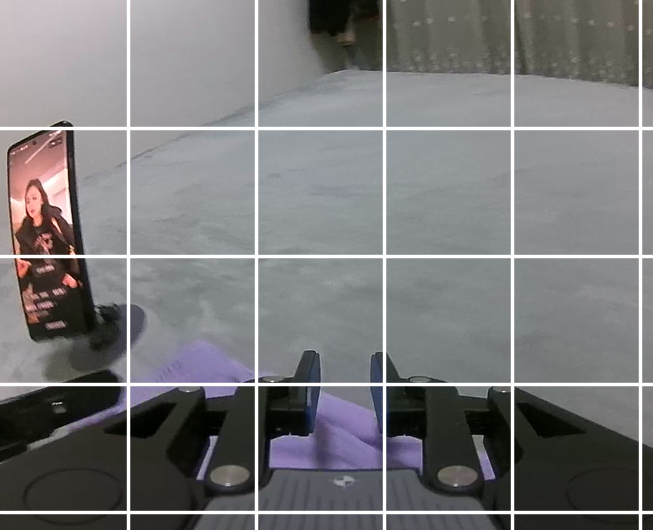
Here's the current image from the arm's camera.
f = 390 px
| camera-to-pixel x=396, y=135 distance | 23 in. |
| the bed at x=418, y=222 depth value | 13 in. |
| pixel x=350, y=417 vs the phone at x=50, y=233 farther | The phone at x=50, y=233. |
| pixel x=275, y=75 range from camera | 88 in. |
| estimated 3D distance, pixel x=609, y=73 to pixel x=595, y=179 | 84 in. |
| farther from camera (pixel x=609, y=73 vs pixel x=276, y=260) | Pixel x=609, y=73. |
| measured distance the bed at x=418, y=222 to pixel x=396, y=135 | 12 in. |
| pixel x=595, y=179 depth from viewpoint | 14 in. |
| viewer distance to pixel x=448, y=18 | 81 in. |
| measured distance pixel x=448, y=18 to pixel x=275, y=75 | 47 in. |
